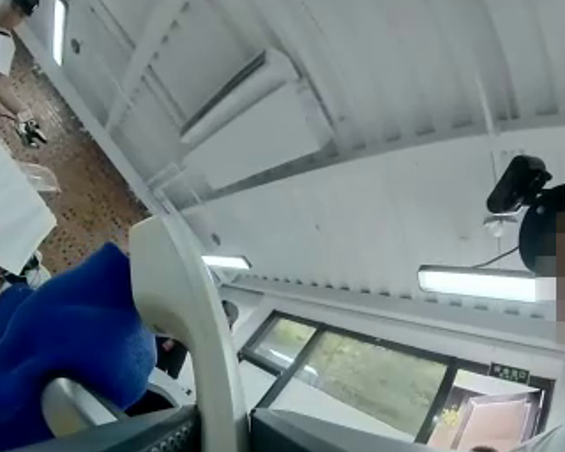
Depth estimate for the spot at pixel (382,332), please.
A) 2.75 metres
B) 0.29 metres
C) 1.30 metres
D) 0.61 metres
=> A
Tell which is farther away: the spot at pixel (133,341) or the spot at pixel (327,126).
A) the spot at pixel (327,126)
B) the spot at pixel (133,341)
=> A
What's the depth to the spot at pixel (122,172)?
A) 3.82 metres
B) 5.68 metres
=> A
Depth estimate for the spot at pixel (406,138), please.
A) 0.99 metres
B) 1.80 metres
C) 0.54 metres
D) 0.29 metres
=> B
